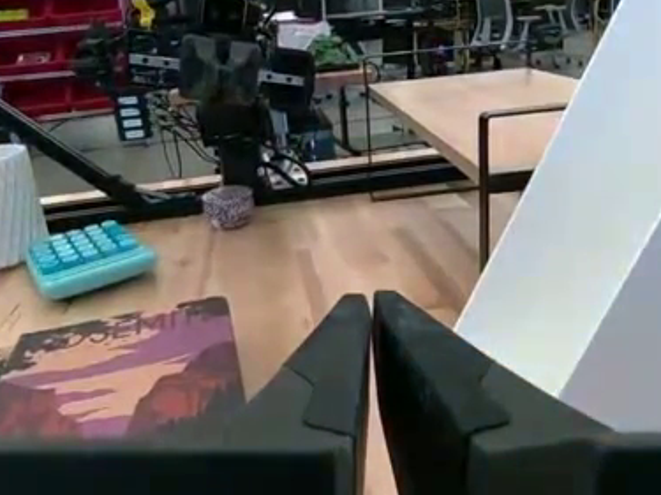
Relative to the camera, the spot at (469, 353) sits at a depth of 81mm.
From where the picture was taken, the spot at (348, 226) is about 658mm away.
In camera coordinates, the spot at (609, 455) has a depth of 37mm.
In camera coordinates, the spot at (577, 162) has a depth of 268mm.
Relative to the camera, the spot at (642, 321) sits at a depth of 219mm.
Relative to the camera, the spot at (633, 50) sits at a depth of 253mm.
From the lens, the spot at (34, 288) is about 574mm away.
